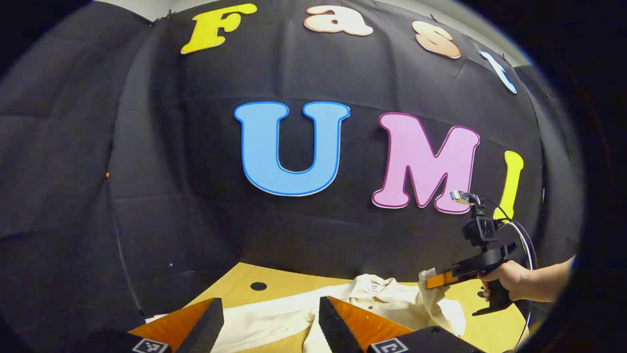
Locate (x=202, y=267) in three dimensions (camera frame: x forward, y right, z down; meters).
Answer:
(0.680, -0.441, 0.413)

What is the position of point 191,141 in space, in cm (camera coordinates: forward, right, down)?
(62.6, -41.2, -15.2)

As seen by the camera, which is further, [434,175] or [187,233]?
[187,233]

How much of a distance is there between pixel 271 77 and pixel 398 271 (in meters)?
0.814

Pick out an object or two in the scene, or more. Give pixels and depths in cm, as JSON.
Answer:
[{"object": "shirt", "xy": [377, 291], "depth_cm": 53.3}]

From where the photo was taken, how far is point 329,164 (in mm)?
580

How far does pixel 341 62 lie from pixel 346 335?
0.679m

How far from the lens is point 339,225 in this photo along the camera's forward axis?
0.601m

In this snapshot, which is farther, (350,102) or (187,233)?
(187,233)

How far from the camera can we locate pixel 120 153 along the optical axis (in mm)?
461

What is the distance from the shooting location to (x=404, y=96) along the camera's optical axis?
53.6cm

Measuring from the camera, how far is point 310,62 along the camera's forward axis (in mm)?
556

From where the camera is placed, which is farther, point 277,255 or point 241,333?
point 277,255

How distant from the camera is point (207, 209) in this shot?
65.1cm

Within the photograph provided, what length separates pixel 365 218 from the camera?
59.0 centimetres

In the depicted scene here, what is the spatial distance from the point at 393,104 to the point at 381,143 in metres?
0.143

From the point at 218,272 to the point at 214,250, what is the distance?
4.84 inches

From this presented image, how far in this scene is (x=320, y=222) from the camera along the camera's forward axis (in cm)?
60.8
